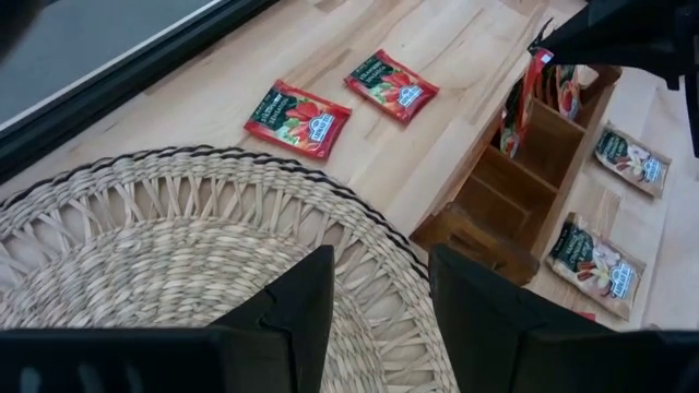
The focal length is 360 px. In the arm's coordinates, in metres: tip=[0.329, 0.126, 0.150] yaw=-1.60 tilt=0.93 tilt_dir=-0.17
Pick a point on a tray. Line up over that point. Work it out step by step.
Tray: pixel (513, 187)
Going straight down, the gripper lands at: (326, 345)
Offset right in the picture ~ 0.145 m
Offset up in the picture ~ 0.121 m
Picture right, in the arm's axes = (cos(yaw), sin(yaw)) = (cos(-1.60), sin(-1.60)) = (-0.029, -1.000)
Picture up, in the arm's axes = (-sin(yaw), cos(yaw)) = (1.000, -0.029)
Move = offset right * picture right + offset up * picture up = 0.145 * (-0.029, -1.000) + 0.121 * (1.000, -0.029) = (0.117, -0.149) m
Target = tip + move = (0.329, 0.126) + (0.117, -0.149) = (0.446, -0.023) m
Length of the move = sqrt(0.117**2 + (-0.149)**2) = 0.189 m
Lined up already (within 0.02 m)? 0.189 >= 0.02, so no
